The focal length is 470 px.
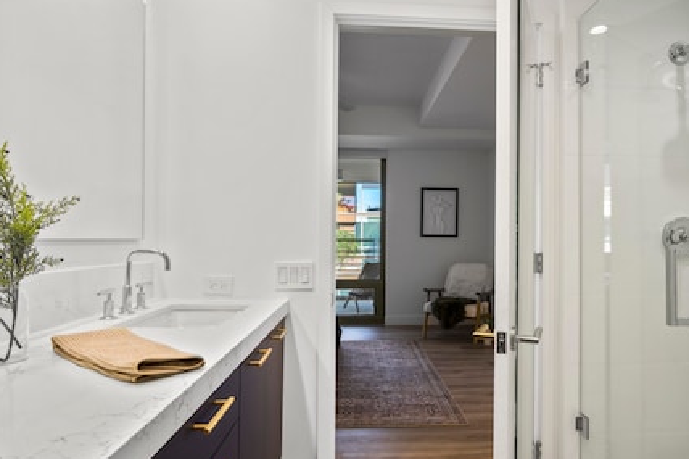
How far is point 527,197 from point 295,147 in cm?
102

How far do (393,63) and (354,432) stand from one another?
3075mm

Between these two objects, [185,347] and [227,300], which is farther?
[227,300]

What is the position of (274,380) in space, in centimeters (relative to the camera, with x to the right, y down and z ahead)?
(-25, 57, 179)

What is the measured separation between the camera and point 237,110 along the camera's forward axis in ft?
6.82

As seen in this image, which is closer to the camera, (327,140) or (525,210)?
(525,210)

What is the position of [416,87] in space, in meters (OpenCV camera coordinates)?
(0.77, -1.50, 4.87)

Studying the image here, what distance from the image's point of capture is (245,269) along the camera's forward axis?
2.07 m

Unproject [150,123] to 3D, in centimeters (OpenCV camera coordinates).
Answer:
(-81, -45, 207)

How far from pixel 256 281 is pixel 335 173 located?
0.59 meters

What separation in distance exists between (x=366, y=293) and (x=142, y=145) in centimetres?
495

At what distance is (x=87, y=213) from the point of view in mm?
1724

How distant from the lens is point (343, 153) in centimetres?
672

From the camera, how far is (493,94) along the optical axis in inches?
167

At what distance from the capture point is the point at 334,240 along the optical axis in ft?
6.88

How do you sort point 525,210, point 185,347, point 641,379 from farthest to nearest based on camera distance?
point 641,379 → point 525,210 → point 185,347

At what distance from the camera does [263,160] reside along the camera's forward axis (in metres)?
2.07

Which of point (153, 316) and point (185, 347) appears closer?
point (185, 347)

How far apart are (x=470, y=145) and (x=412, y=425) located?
14.3 feet

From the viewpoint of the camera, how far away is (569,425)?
198cm

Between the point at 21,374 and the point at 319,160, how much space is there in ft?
4.26

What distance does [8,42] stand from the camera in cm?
134

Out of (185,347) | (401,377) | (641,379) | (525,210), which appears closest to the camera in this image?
(185,347)
